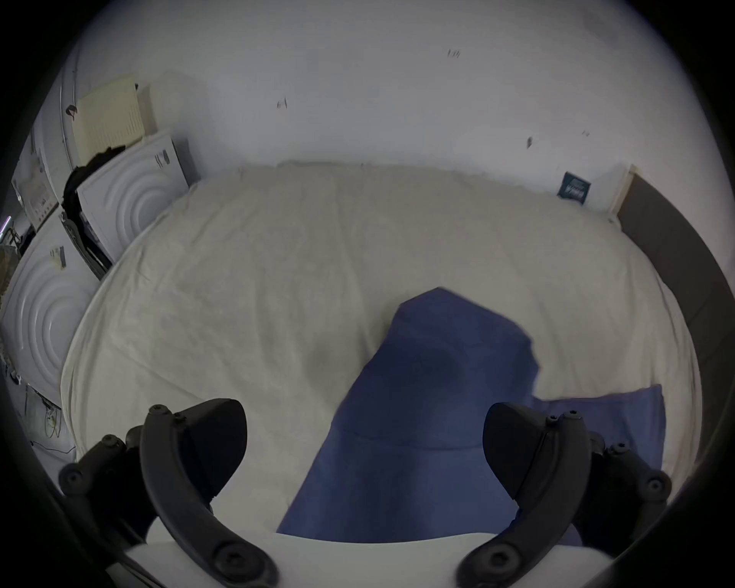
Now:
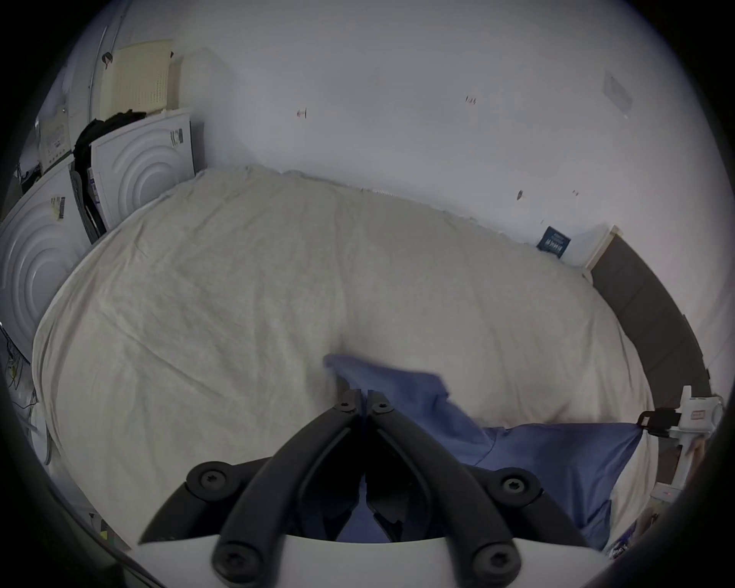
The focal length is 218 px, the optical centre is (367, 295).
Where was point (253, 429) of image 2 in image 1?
[270, 448]
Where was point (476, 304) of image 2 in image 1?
[509, 263]
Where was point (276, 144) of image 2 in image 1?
[263, 140]
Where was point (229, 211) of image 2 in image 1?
[225, 215]
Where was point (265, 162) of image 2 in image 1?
[257, 161]
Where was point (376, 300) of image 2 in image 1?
[394, 276]
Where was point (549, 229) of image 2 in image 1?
[567, 174]
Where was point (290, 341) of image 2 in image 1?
[300, 340]
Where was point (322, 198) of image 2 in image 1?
[320, 180]
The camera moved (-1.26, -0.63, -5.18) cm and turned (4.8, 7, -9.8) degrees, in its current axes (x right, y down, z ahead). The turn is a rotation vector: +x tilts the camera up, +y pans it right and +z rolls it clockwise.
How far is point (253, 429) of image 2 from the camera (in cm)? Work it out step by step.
Same point in image 1: (270, 448)
Lens distortion: too large to triangulate
Depth by eye ≈ 19.2 cm
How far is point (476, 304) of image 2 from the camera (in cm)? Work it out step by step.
Same point in image 1: (509, 263)
Lens distortion: too large to triangulate
Depth by eye ≈ 41.1 cm
